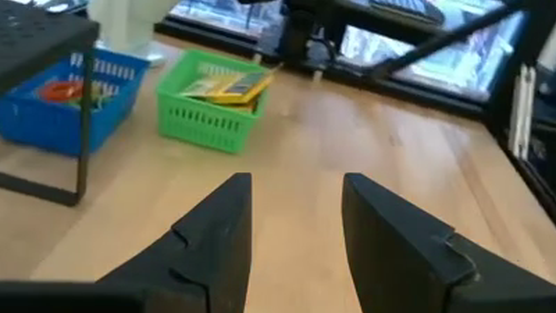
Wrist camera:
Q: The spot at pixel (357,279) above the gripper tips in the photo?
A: no
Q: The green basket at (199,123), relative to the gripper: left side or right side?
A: left
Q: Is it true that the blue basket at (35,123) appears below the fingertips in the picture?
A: no
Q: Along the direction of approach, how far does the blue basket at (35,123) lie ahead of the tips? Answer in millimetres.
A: 279
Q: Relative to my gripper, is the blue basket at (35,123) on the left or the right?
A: left
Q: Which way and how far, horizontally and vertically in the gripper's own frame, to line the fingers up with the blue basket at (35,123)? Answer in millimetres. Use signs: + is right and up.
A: (-208, -88)
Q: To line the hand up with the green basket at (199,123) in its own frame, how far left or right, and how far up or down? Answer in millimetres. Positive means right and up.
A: (-69, -114)
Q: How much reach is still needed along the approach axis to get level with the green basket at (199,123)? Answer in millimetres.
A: 346
